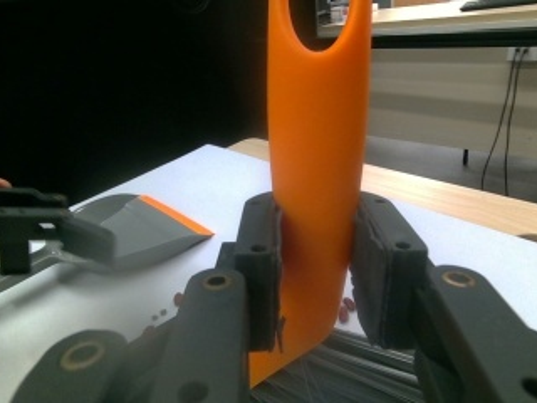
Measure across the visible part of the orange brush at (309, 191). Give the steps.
Real size ≈ 2.1 cm
Edge pixels: (272, 190), (358, 194)
Apparent size = sqrt((358 - 272)^2 + (194 - 190)^2) = 86 px
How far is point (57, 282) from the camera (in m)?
0.398
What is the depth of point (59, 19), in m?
0.681
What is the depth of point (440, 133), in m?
1.477
